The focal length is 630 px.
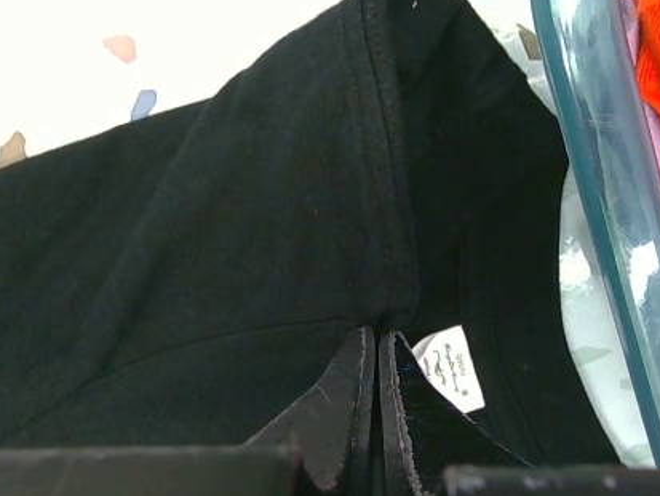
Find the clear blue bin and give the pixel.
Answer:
(587,117)

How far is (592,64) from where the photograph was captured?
0.362 ft

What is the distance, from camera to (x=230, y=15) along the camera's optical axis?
196mm

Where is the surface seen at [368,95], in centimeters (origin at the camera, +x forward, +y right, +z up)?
(18.2, 1.1, 4.4)

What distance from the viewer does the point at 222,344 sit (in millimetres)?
198

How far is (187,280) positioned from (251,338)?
2.7 cm

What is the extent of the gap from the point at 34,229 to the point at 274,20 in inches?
3.96

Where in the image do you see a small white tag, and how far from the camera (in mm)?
(451,367), 203 mm

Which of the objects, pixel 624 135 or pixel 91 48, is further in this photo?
pixel 91 48

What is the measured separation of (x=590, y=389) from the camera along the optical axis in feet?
0.663

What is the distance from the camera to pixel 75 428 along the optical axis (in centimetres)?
20.7

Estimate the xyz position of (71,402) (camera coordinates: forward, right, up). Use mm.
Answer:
(207, -83, -50)

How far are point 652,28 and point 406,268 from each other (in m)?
0.093

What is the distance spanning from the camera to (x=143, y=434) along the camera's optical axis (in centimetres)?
20.5

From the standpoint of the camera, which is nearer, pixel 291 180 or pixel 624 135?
pixel 624 135

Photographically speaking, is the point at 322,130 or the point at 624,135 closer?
the point at 624,135

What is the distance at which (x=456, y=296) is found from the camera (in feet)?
0.658

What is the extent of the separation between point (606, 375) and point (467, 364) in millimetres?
47

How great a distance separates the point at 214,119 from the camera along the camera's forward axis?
19.5 centimetres
